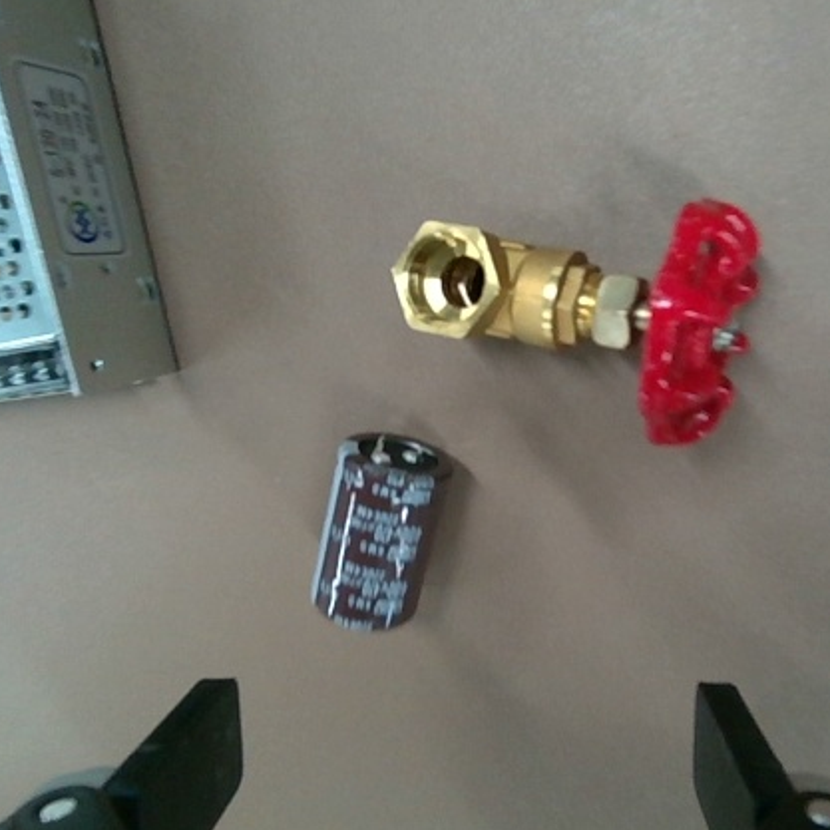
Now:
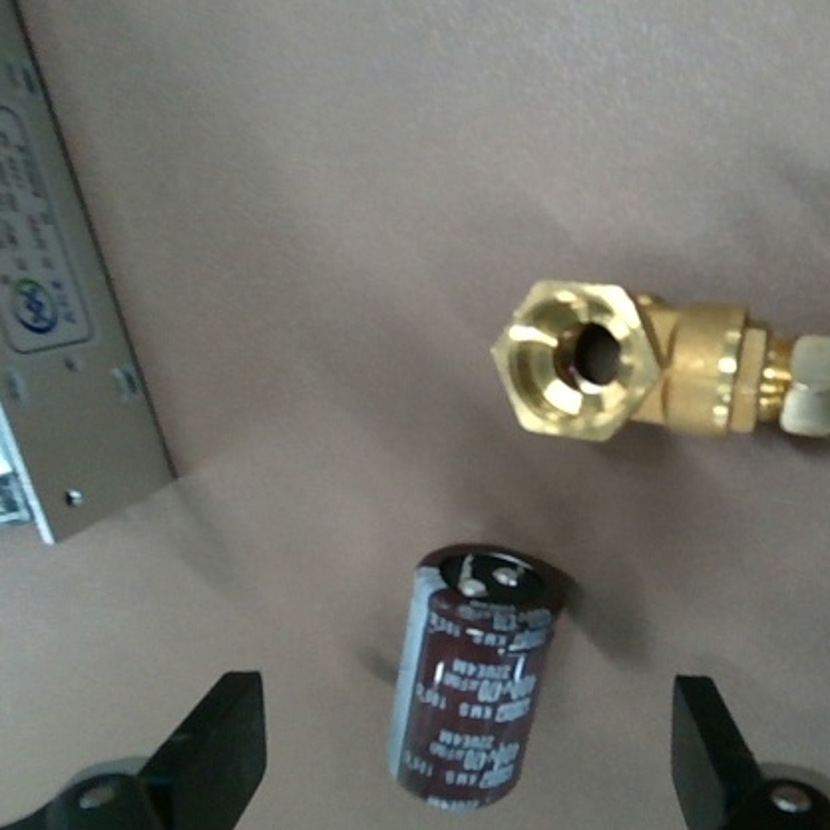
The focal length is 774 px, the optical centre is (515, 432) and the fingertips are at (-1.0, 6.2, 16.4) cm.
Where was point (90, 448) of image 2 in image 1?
[116, 334]
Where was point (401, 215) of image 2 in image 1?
[356, 175]
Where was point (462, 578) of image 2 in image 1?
[375, 451]
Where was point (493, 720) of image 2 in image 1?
[385, 558]
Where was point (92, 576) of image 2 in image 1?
[112, 444]
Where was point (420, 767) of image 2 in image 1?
[330, 592]
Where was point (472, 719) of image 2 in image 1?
[369, 555]
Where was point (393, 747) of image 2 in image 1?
[315, 580]
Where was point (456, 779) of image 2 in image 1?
[356, 603]
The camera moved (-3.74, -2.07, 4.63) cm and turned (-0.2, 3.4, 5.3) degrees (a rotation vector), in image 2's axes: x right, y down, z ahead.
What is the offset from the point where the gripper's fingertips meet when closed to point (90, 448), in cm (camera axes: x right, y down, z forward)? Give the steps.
In image 1: (116, 334)
Lens distortion: small
With the camera's turn undone = (116, 334) rotated by (0.2, -3.4, -5.3) degrees = (48, 369)
Shift in y = 369 - 448 = -79 px
Pixels from centre = 369 - 432 = -63 px
Depth = (focal length * move down - pixels from centre * move ahead) / shift = (774 * (-2.07) - (-63) * 4.63) / (-79) = (-1602.18 - (-291.69)) / (-79) = -1310.49 / (-79) = 16.6 cm
Right of the camera = (x - centre x) * depth / focal length = (90 - 515) * 16.6 / 774 = -9.1 cm
Down from the camera = (y - centre y) * depth / focal length = (448 - 432) * 16.6 / 774 = 0.3 cm
From the fingertips = (right, down, depth) - fingertips = (-9.1, 0.3, 16.6) - (-1.0, 6.2, 16.4) = (-8.1, -5.9, 0.2) cm
Would the fingertips close on that exact spot? no
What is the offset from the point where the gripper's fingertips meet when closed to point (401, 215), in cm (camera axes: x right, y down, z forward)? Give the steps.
In image 1: (356, 175)
Lens distortion: small
With the camera's turn undone = (356, 175) rotated by (0.2, -3.4, -5.3) degrees = (284, 186)
Shift in x = 284 - 401 = -117 px
Pixels from centre = 284 - 515 = -231 px
Depth = (focal length * move right - pixels from centre * move ahead) / shift = (774 * (-3.74) - (-231) * 4.63) / (-117) = (-2894.76 - (-1069.53)) / (-117) = -1825.23 / (-117) = 15.6 cm
Right of the camera = (x - centre x) * depth / focal length = (401 - 515) * 15.6 / 774 = -2.3 cm
Down from the camera = (y - centre y) * depth / focal length = (215 - 432) * 15.6 / 774 = -4.4 cm
From the fingertips = (right, down, depth) - fingertips = (-2.3, -4.4, 15.6) - (-1.0, 6.2, 16.4) = (-1.3, -10.6, -0.8) cm
Would the fingertips close on that exact spot? no
